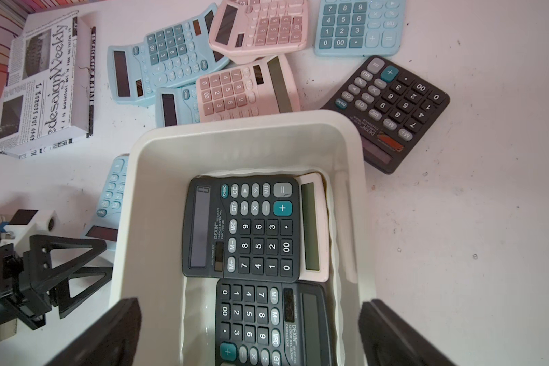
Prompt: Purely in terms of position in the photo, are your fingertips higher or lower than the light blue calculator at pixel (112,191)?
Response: lower

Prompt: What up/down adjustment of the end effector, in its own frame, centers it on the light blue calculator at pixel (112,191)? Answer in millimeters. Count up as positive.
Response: -95

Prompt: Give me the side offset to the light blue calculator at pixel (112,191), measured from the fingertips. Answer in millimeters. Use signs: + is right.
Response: -239

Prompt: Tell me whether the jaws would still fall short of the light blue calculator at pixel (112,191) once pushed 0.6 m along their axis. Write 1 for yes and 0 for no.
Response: 0

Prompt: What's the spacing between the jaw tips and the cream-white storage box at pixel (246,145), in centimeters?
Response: 16.7

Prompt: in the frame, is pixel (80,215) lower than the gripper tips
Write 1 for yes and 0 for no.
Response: 0

